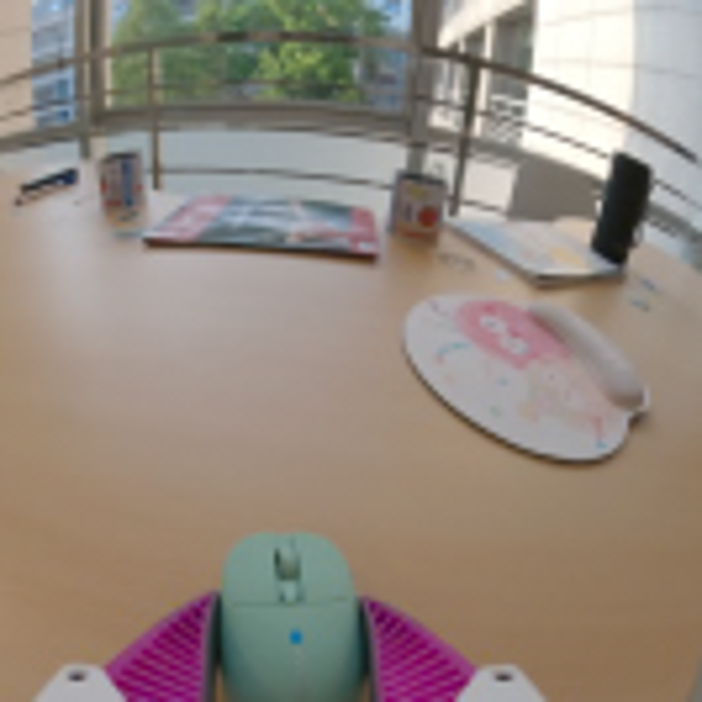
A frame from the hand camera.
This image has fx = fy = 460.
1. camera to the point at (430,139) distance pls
Close to 176.7 cm.
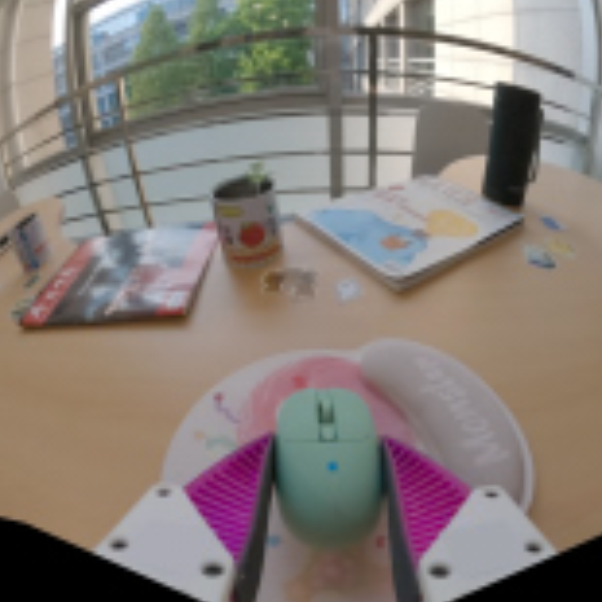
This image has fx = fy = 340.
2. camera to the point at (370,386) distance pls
Close to 24.4 cm.
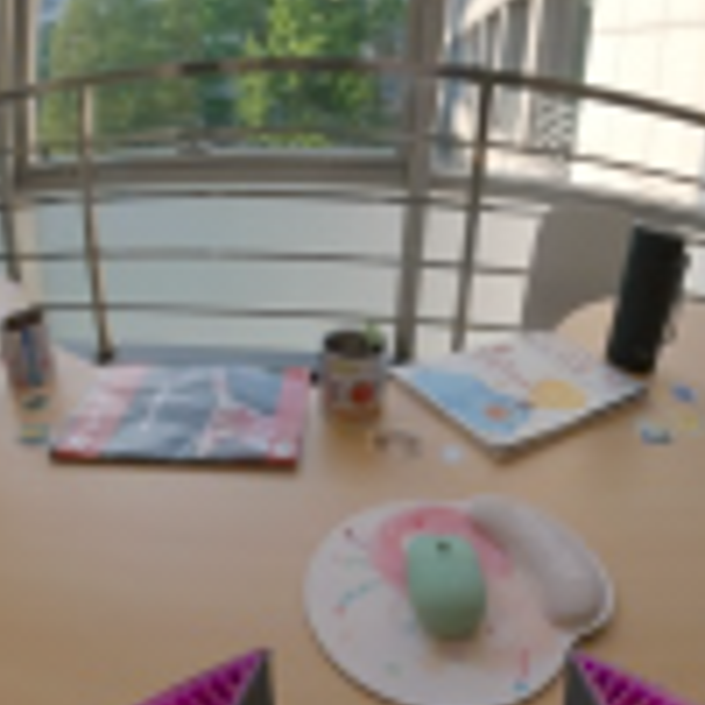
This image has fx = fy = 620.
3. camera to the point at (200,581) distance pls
Close to 46.7 cm.
